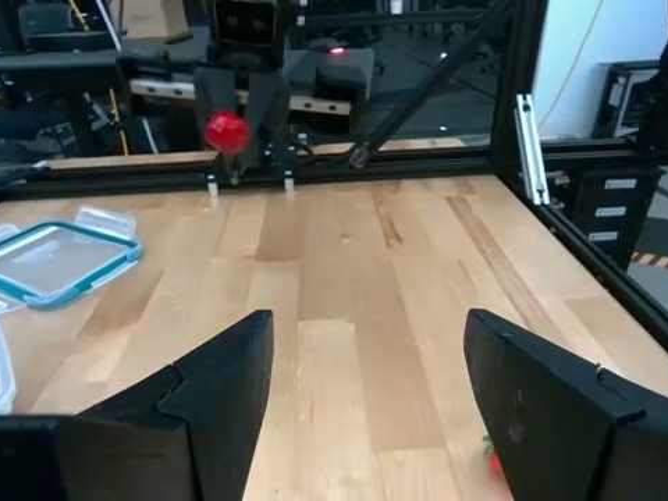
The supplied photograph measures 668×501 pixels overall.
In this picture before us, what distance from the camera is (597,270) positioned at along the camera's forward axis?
0.439 meters

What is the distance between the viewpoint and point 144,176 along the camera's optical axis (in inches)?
26.21

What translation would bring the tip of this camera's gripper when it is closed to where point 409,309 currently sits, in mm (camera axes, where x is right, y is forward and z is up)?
(57, 287, -32)

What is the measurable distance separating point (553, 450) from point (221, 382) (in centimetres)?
5.4

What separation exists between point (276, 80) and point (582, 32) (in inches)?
135.06

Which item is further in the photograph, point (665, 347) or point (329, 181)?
point (329, 181)

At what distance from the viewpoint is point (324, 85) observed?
0.353 m

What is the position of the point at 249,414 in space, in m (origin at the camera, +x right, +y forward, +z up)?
(-0.016, 0.085, -0.031)

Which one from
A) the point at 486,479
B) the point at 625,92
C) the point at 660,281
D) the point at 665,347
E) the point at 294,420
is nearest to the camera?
the point at 486,479

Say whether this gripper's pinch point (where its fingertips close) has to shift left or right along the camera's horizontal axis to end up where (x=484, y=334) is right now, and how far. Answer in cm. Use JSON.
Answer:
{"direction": "right", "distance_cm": 2.2}

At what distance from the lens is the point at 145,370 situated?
0.342 meters

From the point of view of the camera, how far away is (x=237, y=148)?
287 millimetres

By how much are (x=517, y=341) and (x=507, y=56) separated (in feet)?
1.948

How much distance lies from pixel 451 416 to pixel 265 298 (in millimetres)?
198

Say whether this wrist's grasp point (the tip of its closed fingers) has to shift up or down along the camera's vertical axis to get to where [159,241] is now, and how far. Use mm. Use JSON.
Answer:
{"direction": "up", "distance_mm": 31}

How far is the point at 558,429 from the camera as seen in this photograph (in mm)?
70

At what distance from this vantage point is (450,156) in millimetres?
685

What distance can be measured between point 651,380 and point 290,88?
1.130 feet

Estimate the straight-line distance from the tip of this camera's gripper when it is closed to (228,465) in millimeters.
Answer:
47

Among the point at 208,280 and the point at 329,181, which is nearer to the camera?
the point at 208,280

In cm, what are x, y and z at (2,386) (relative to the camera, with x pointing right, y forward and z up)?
(-19.7, 26.3, -8.1)

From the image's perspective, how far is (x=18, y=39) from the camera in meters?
0.949

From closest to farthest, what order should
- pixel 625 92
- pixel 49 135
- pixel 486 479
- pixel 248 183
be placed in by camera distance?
pixel 486 479 → pixel 248 183 → pixel 49 135 → pixel 625 92

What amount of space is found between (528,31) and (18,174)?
0.749 metres

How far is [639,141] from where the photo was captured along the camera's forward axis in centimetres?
68.0

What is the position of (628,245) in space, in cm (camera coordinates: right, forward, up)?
(46.2, 70.5, 0.8)

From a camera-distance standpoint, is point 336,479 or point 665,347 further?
point 665,347
